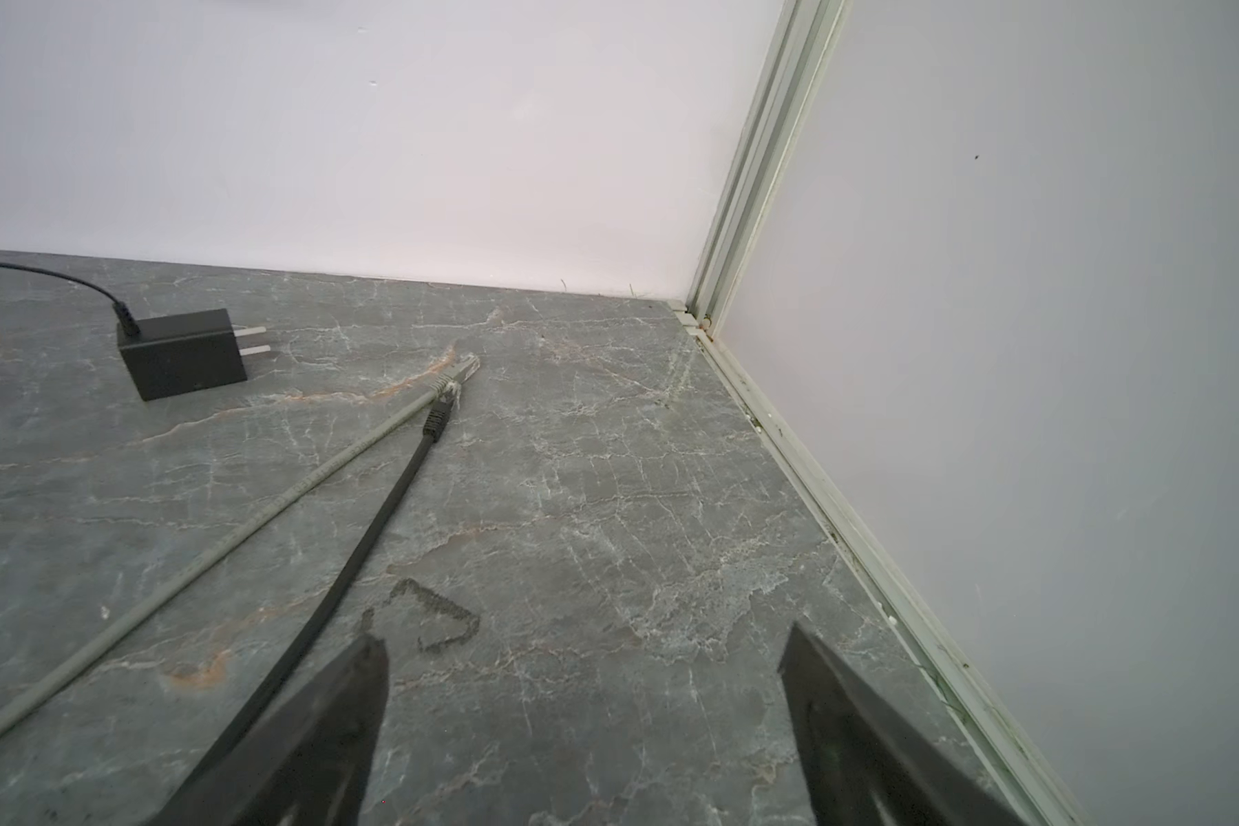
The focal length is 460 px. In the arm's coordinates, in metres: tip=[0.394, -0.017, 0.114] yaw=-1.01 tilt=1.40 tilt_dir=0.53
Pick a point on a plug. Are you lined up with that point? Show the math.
Plug: at (181, 351)
Going straight down, the gripper lands at: (533, 819)
Gap right in the image ~ -0.208 m
Gap up in the image ~ 0.171 m
Image right, in the arm's axes = (cos(yaw), sin(yaw)) = (cos(-1.01), sin(-1.01)) = (0.532, -0.847)
Image up, in the arm's axes = (-sin(yaw), cos(yaw)) = (0.847, 0.532)
Move = gap right * image right + gap up * image up = -0.208 * (0.532, -0.847) + 0.171 * (0.847, 0.532) = (0.034, 0.267) m
Goal = tip + move = (0.394, -0.017) + (0.034, 0.267) = (0.428, 0.250) m
Length of the move = sqrt(0.034**2 + 0.267**2) = 0.269 m
Lined up (within 0.02 m)? 0.269 >= 0.02, so no
